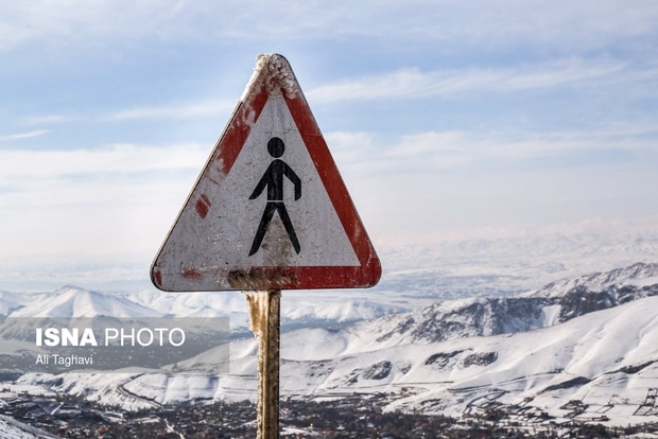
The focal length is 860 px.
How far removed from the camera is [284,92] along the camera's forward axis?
422cm

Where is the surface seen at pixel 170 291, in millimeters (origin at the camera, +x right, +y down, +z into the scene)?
(-736, 332, 4000)

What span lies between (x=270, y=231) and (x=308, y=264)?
25 centimetres

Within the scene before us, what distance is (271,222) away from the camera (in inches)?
163

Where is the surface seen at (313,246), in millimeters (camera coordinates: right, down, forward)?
(-75, 132, 4211)

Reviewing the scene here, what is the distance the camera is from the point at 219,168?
13.2 feet

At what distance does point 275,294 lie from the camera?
4223 millimetres

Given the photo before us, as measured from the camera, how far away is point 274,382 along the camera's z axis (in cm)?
424

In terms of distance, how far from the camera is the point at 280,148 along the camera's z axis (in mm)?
4184

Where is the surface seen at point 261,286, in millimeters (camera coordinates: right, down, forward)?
(-323, 323, 4137)

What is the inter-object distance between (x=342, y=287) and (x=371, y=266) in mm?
186

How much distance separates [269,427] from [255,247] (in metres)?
0.88

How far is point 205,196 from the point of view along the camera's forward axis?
158 inches

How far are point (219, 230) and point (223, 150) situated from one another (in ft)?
1.24

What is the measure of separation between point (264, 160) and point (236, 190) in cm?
21

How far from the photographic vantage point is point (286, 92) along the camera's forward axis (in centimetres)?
422

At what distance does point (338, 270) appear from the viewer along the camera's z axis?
427 cm

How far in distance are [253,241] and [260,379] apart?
691mm
